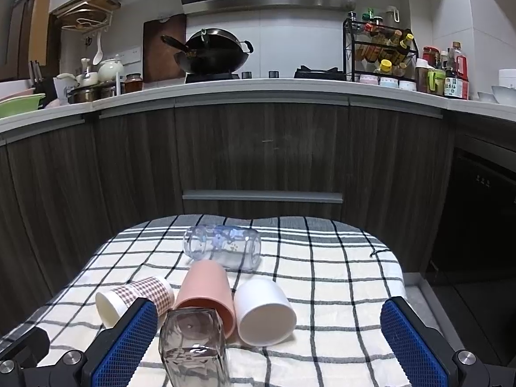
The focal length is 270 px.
When the pink cup seen at (204, 288) is spotted before the patterned paper cup seen at (111, 304) during a straight side-to-side glance across the photo, toward which side, left or right, is the glance moving?

left

If this photo were rotated 180 degrees, would the white cup seen at (265, 318) end up to the left or right of the patterned paper cup seen at (111, 304)?

left

If a sensor reports each object's distance from the lens in meters, which reading would be lower, the white cup seen at (265, 318) or the handle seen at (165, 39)?

the white cup

With view-space z negative in front of the camera, would the handle or the patterned paper cup seen at (111, 304) have a z of greater magnitude? Answer the patterned paper cup seen at (111, 304) or the handle.

the handle

With the photo rotated by one half turn, is the white cup seen at (265, 318) to the left or right of the handle?

left

If a banner gradually covered the image from the top down, which of the patterned paper cup seen at (111, 304) or the handle would be hidden first?

the handle

